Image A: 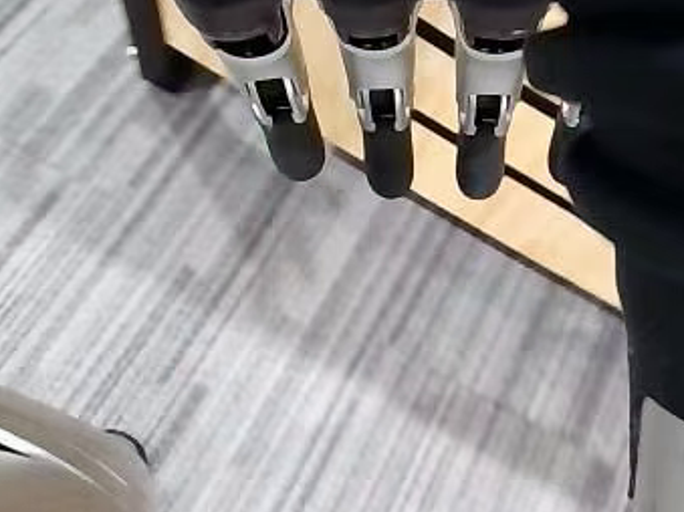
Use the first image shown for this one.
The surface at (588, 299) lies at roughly 73.4 centimeters from the camera.
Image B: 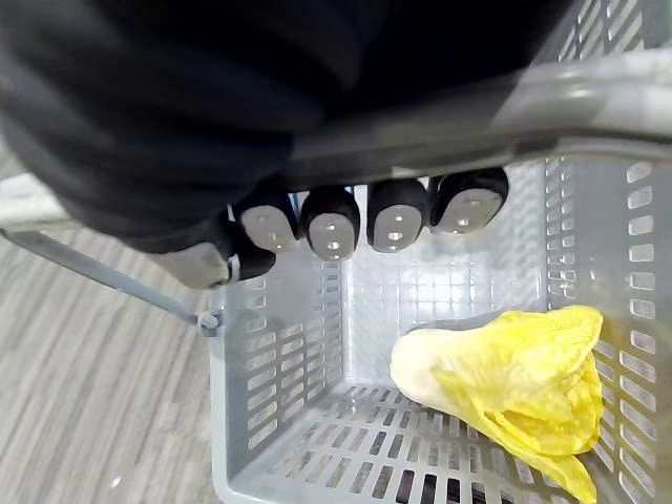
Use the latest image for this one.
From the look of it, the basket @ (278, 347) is 26.2 centimeters from the camera.
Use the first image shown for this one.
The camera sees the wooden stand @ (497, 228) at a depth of 73.2 centimeters.
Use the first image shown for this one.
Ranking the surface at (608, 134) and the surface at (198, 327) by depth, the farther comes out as the surface at (198, 327).
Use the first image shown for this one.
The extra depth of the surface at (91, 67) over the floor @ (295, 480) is 16.5 centimeters.
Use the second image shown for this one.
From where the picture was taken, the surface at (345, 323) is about 36.2 centimeters away.
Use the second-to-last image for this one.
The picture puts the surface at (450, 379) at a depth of 69.2 centimeters.
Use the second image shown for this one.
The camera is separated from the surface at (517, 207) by 30.3 centimeters.
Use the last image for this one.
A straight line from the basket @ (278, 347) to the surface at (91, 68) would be 24.0 centimeters long.
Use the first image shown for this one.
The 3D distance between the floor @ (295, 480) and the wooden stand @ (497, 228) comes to 37.4 centimeters.
